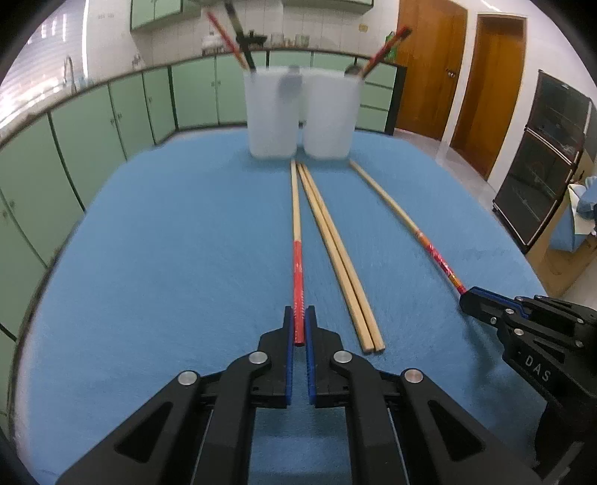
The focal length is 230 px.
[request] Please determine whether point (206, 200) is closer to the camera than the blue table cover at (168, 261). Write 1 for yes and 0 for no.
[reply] 0
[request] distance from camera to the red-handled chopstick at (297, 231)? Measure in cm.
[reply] 19.1 cm.
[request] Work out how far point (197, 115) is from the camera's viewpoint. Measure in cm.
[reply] 173.6 cm.
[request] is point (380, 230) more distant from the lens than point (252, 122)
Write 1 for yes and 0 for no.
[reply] 0
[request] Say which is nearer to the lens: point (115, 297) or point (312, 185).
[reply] Point (115, 297).
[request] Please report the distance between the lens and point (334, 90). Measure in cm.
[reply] 21.5 cm.
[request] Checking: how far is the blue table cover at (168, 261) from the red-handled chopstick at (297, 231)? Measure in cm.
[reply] 11.1 cm.
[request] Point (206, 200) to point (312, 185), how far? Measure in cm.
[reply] 11.5 cm.
